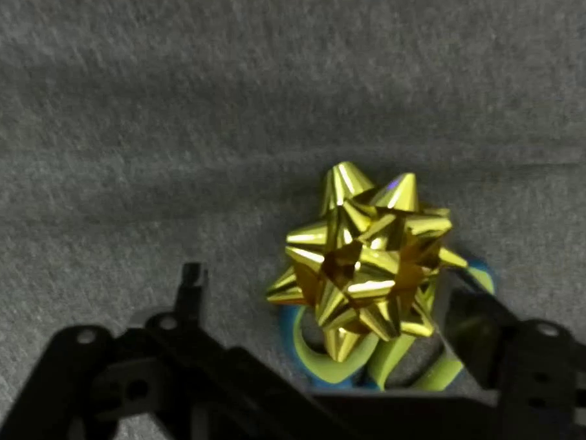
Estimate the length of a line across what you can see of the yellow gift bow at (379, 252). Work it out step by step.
Real size ≈ 6.4 cm
Endpoints: (324, 338), (417, 195)
Size in the image = √((417 − 324)² + (338 − 195)²) = 171 px
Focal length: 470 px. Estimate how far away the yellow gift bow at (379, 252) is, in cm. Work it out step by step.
Distance from the camera = focal length × real size / size in the image = 470 × 6.4 / 171 = 17.6 cm
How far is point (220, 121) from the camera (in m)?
0.17
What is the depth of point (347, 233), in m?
0.17
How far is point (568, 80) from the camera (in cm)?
17.9
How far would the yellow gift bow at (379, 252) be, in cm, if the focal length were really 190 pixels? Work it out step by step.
Distance from the camera = focal length × real size / size in the image = 190 × 6.4 / 171 = 7.1 cm
